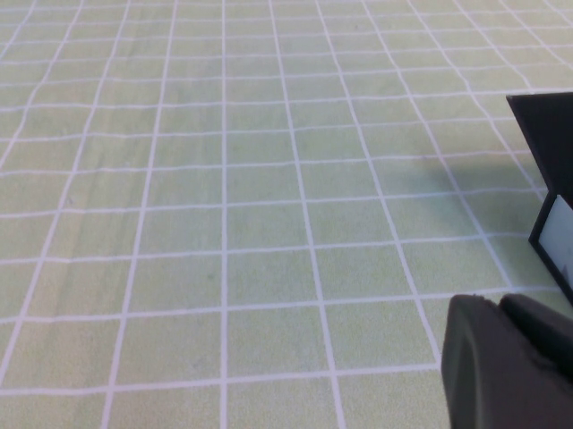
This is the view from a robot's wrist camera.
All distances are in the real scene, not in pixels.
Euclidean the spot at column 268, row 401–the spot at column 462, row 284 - 11.5 centimeters
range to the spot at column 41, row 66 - 44.7 centimeters
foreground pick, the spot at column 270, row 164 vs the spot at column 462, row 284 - the spot at column 462, row 284
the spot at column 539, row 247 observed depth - 28.7 centimeters
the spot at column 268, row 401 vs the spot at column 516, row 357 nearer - the spot at column 516, row 357
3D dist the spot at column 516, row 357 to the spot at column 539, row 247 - 22.4 centimeters
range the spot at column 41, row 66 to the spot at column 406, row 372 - 38.1 centimeters
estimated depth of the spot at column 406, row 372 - 23.8 centimeters
